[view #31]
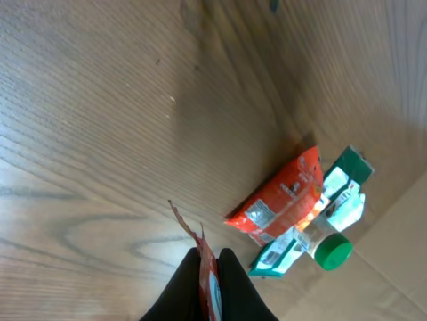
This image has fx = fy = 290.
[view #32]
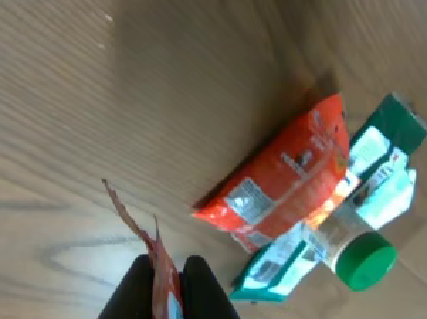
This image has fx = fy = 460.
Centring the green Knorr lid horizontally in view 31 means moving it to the left.
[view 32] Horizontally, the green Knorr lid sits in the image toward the right.
